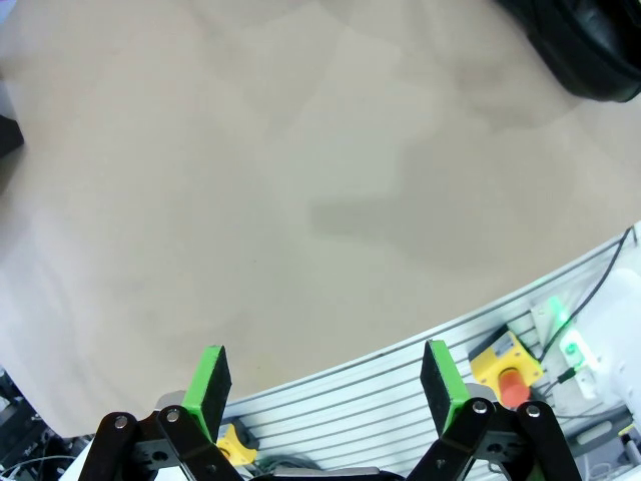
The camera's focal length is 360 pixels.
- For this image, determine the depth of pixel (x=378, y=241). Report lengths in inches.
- 11.8 in
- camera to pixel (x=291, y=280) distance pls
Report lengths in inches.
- 12.8 in
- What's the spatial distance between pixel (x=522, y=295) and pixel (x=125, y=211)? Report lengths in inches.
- 19.1 in
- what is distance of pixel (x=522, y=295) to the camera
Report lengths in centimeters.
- 42.6 cm
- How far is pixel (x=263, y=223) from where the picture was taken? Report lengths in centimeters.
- 31.2 cm
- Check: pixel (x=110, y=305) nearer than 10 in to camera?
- No
